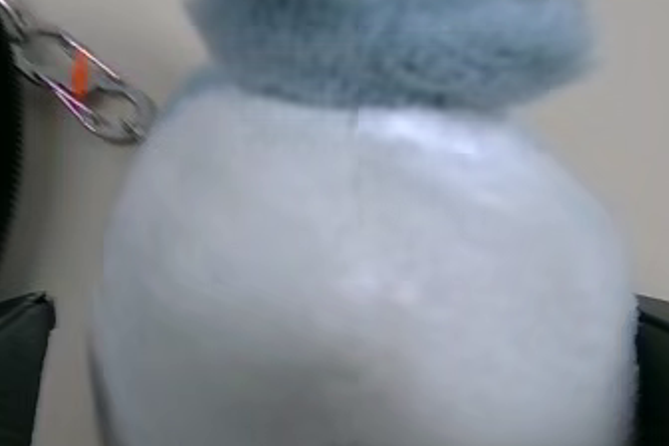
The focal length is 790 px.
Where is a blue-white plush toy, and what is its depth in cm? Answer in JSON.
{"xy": [365, 299], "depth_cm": 7.3}
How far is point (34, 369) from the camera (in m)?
0.096
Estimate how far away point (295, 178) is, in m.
0.077
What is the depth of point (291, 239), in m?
0.076
